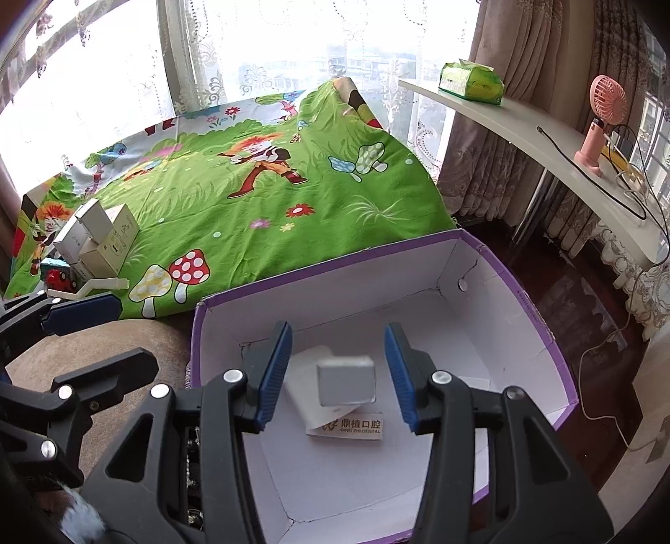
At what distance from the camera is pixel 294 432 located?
23.4cm

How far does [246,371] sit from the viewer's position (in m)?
0.08

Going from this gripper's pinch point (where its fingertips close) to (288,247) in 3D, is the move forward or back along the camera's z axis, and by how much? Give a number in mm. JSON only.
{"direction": "forward", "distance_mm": 138}

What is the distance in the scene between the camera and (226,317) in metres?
0.24

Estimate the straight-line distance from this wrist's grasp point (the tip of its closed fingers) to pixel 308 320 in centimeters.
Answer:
18.6

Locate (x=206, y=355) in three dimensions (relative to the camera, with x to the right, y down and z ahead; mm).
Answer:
(-120, 87, 200)

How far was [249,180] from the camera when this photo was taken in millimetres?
376

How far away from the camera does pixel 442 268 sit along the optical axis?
32.7 cm

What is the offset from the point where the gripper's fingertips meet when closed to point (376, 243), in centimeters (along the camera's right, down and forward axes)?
(3.8, -5.4, 14.1)

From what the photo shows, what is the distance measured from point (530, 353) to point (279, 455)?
0.29 m

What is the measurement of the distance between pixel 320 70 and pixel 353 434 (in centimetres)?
82.9

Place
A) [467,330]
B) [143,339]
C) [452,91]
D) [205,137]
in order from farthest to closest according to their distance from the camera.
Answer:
[205,137] > [452,91] > [467,330] > [143,339]

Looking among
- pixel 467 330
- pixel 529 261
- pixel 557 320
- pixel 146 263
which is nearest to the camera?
pixel 146 263

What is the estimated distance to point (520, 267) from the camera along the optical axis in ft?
3.67

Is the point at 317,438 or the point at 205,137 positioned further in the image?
the point at 205,137

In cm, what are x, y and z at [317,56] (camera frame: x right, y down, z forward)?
(-6.3, -57.9, 56.5)

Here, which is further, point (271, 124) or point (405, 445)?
point (271, 124)

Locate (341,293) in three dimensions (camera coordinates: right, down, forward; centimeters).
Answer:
(0.3, 3.7, 28.7)

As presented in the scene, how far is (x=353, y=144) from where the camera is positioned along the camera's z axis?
0.39 meters

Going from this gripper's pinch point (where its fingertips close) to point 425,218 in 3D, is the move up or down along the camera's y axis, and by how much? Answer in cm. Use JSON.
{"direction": "up", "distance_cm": 8.7}

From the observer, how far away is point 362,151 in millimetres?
379

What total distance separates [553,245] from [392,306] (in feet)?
5.22

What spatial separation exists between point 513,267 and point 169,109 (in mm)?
1599

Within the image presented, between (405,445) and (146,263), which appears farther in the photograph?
(146,263)

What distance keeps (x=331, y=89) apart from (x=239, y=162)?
0.784 feet

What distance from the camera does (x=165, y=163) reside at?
470mm

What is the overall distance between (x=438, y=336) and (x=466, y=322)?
4.5 centimetres
